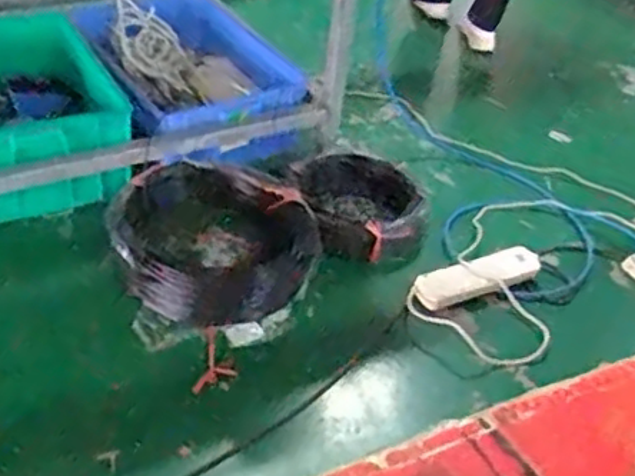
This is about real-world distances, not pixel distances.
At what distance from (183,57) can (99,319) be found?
2.640 ft

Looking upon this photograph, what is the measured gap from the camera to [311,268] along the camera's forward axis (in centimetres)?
166.2

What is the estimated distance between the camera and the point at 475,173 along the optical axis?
6.524ft

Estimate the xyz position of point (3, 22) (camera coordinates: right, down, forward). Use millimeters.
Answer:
(-843, -580, 2166)

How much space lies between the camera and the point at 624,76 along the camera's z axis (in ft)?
8.001

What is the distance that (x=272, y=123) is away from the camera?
6.044ft

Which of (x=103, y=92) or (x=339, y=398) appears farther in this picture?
(x=103, y=92)

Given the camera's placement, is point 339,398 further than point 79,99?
No

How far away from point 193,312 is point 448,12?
1542mm

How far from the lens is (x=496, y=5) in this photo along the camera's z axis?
255.9cm

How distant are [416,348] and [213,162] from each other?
60.9 cm

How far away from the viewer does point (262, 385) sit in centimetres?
147.6

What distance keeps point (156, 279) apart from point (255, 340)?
222 mm

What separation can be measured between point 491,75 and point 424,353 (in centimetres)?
129.2

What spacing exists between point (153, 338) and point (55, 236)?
0.330m

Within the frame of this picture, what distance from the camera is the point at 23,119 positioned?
1.811m

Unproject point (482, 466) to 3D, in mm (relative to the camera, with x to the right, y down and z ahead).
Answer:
(93, 129, 464)

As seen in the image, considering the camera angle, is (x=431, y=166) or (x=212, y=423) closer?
(x=212, y=423)

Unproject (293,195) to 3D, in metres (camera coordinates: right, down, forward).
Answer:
(-0.050, -0.090, 1.714)

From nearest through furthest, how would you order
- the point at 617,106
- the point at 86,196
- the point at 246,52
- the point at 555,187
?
the point at 86,196 → the point at 555,187 → the point at 246,52 → the point at 617,106

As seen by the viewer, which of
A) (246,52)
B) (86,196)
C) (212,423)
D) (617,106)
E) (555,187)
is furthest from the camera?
(617,106)

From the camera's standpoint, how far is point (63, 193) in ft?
5.681

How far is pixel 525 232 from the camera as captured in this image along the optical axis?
6.293 feet
